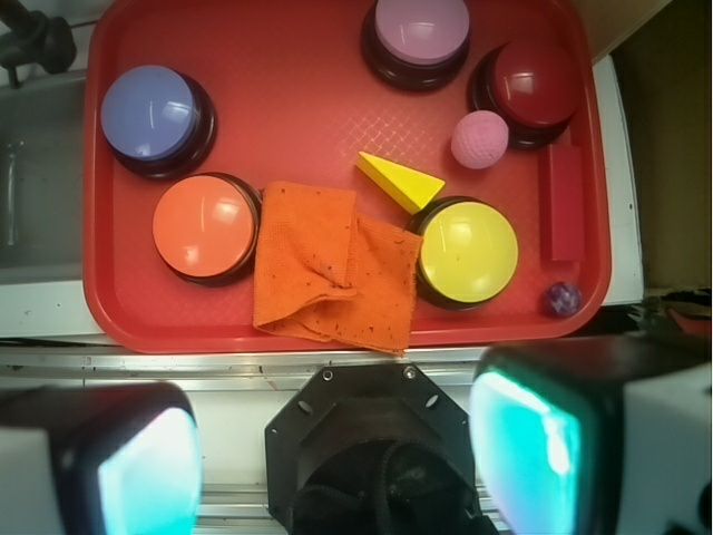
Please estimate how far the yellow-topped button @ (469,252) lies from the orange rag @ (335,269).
9.0 cm
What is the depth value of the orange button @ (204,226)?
23.9 cm
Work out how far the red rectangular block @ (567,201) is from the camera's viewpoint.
26.7 cm
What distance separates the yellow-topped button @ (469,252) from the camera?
24.5 cm
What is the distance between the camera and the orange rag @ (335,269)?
24.4 cm
